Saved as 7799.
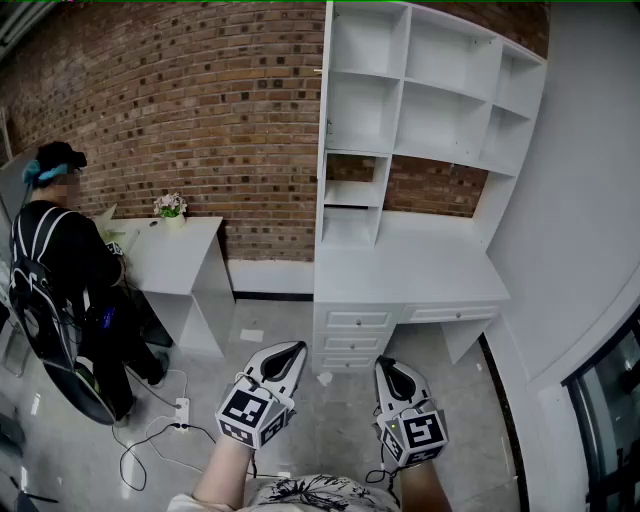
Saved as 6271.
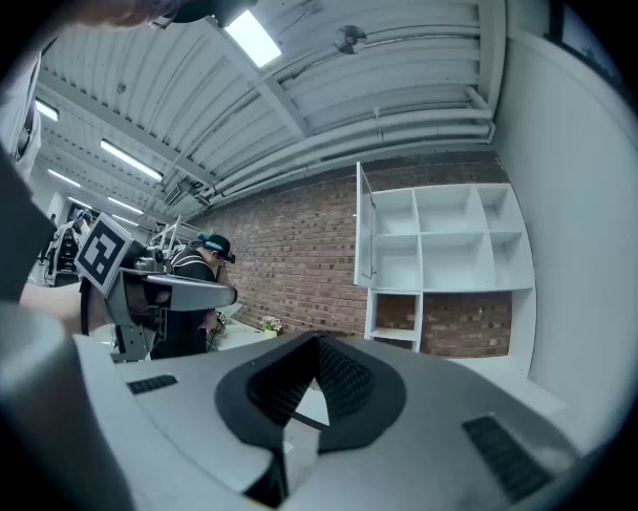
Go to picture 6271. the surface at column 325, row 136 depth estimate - 1.208 m
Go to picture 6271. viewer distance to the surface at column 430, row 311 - 0.942 m
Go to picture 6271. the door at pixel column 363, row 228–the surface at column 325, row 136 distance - 1.044 m
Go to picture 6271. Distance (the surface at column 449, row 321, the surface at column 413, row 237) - 0.649 m
